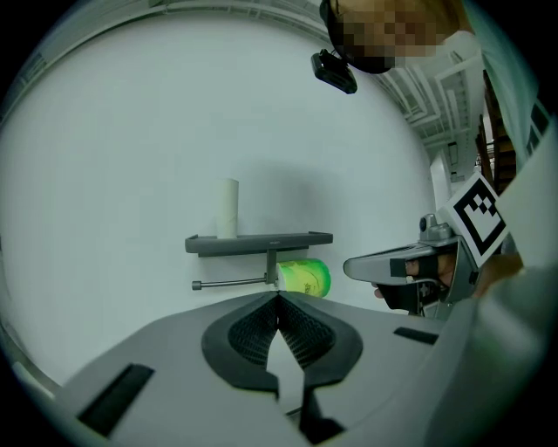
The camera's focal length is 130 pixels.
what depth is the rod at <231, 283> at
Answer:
Approximately 21.9 centimeters.
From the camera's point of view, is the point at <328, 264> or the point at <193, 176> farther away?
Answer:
My answer is the point at <328, 264>.
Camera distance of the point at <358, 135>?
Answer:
Close to 48.1 centimeters.
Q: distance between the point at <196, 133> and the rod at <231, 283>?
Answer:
roughly 34.5 centimeters
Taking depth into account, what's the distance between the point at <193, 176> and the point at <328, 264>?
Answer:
44.1 centimeters
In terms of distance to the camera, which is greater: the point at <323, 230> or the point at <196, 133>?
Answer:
The more distant is the point at <323, 230>.
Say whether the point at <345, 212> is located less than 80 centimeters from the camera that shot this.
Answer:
yep
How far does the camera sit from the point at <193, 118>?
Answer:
About 24.1 centimeters from the camera.
